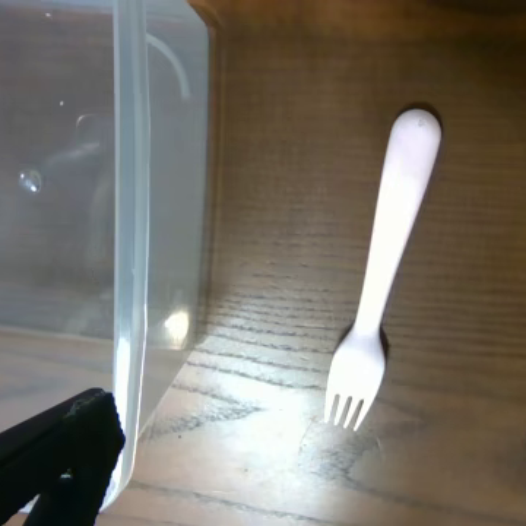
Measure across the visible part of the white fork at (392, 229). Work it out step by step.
Physical size ≈ 15.9 cm
Edge pixels: (342, 427), (423, 110)
Apparent size = sqrt((423 - 342)^2 + (427 - 110)^2) = 327 px
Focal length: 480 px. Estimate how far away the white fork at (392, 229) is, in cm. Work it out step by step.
Distance = focal length * physical size / apparent size = 480 * 15.9 / 327 = 23.3 cm
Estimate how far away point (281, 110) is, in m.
0.213
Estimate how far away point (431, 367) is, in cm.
23.4
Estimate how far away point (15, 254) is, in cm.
23.5
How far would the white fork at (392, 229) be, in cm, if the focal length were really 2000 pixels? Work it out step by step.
Distance = focal length * physical size / apparent size = 2000 * 15.9 / 327 = 97.2 cm
